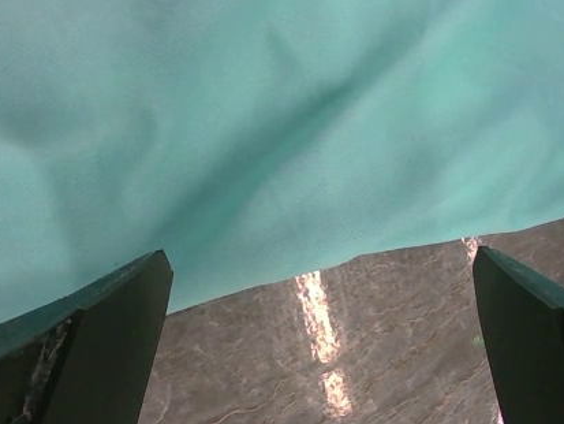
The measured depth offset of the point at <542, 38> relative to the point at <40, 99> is 4.8 cm.
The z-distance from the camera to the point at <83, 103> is 19.7 cm.
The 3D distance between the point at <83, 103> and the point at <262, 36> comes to 7.2 cm.
